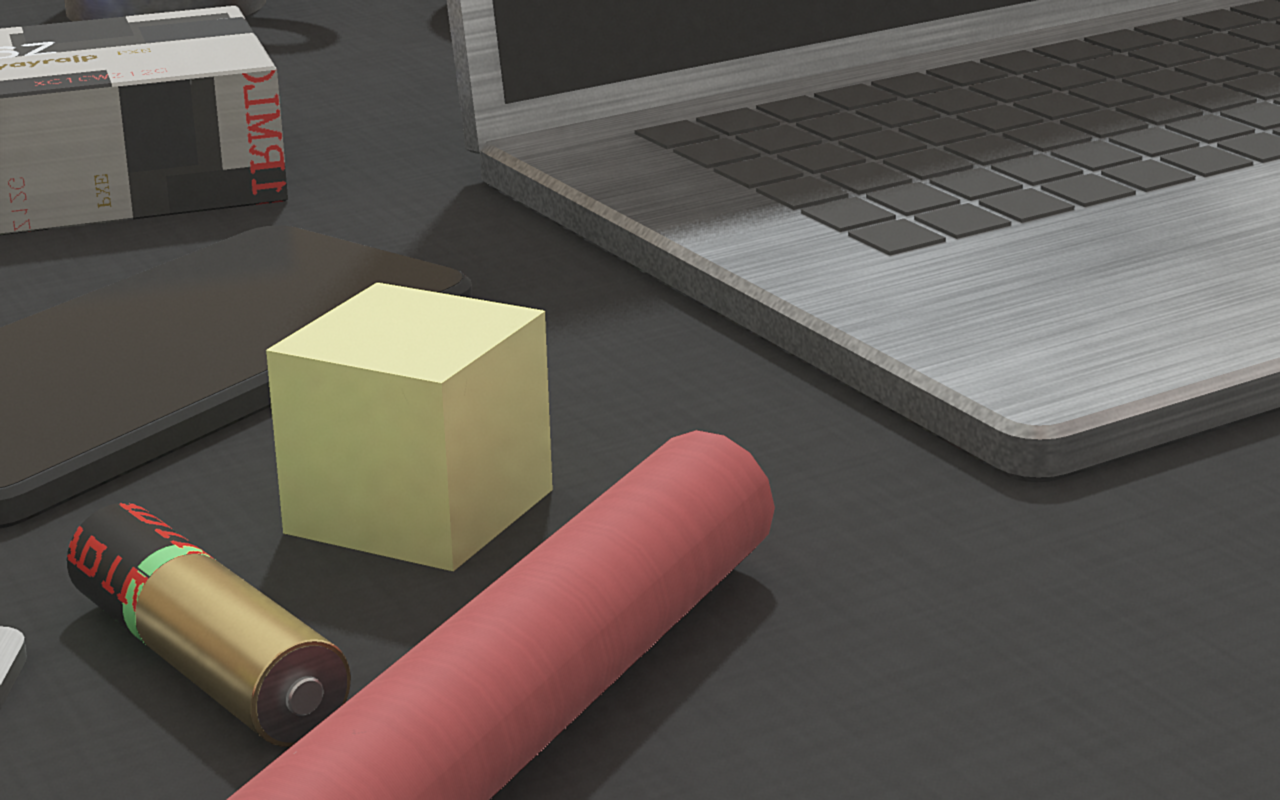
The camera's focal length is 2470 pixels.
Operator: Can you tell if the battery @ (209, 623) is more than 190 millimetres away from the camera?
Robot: yes
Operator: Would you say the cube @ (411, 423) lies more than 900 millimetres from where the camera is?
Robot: no
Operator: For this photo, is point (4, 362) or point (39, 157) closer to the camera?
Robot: point (4, 362)
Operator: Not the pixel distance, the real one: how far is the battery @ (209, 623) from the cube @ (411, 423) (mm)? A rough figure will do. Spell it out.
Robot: fifty-nine millimetres
